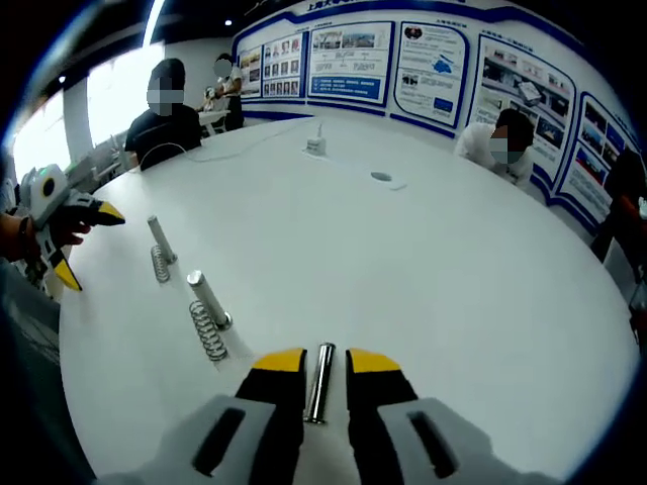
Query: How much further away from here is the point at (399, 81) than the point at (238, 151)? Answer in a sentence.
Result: The gap is 103.1 centimeters.
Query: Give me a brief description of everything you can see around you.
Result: My yellow-tipped gripper is over a white table with a few metal pins and springs on it, and another similar gripper is held at the left. A few people are around the table, with their faces blurred out. Blue and white display boards with photos and text cover the wall behind, and there are bright windows on the left.
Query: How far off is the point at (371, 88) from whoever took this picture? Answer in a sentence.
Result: The camera is 175.1 centimeters from the point at (371, 88).
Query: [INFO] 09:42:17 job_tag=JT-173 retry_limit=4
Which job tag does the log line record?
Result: The job tag in the log line is JT-173.
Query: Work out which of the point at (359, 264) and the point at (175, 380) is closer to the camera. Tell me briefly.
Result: Should be the point at (175, 380).
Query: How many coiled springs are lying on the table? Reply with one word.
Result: Two
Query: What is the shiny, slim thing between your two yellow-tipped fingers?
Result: A metal pin
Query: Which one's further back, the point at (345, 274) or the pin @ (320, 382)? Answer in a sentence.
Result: The farther one is the point at (345, 274).
